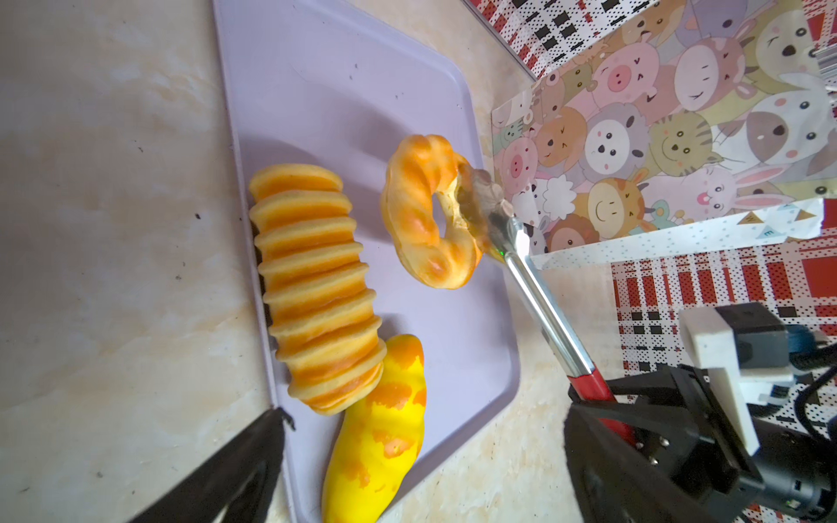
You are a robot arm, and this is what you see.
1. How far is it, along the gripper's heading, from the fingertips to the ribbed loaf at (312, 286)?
Still 8.2 centimeters.
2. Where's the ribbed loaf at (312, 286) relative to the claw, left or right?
Left, as far as I can tell.
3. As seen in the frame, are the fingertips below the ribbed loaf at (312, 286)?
Yes.
